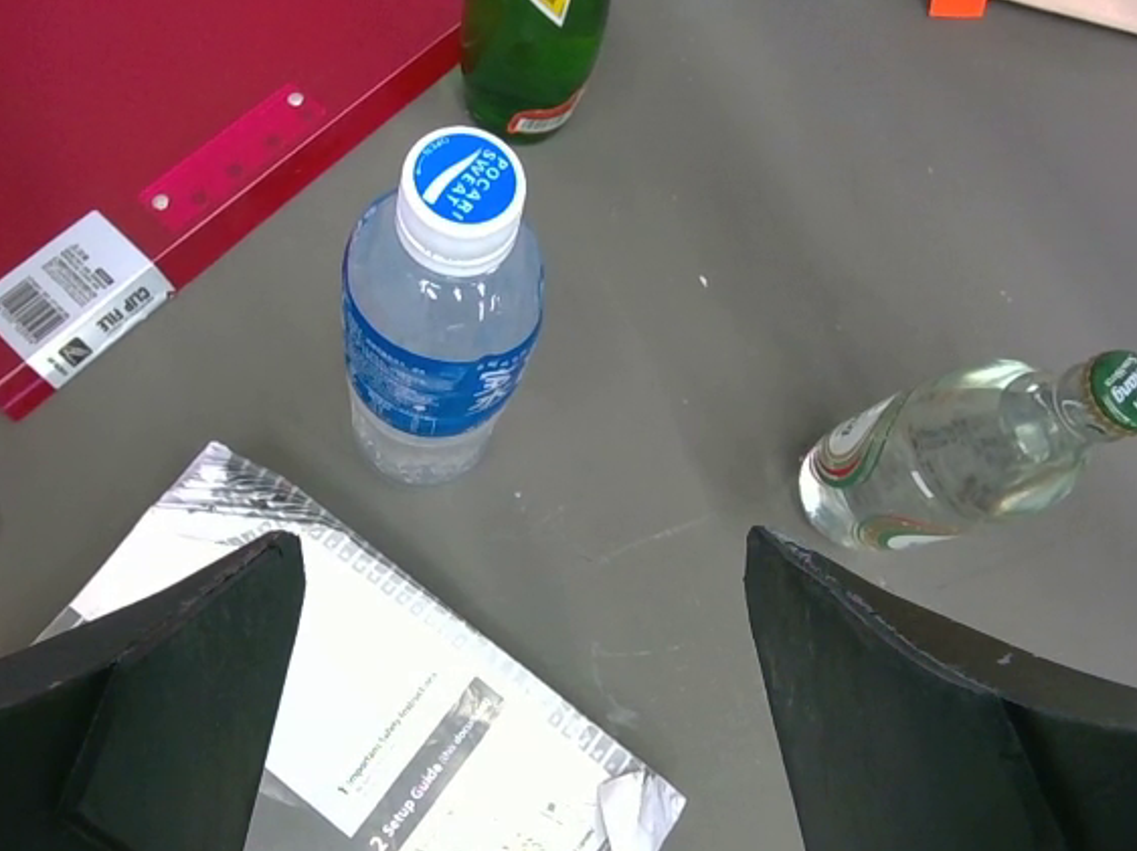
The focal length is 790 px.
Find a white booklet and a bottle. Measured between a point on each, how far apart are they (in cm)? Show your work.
White booklet: pixel (431, 748), depth ≈ 33.2 cm
Bottle: pixel (961, 453), depth ≈ 28.6 cm
Gap across the image ≈ 23.4 cm
Depth gap = 33.2 - 28.6 = 4.6 cm
Straight-line distance = √(gap across the image² + depth gap²) = √(23.4² + 4.6²) = 23.8 cm
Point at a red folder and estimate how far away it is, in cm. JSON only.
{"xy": [81, 126], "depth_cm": 38.5}
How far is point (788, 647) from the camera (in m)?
0.122
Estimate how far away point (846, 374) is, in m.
0.421
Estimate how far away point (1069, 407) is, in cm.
25.4
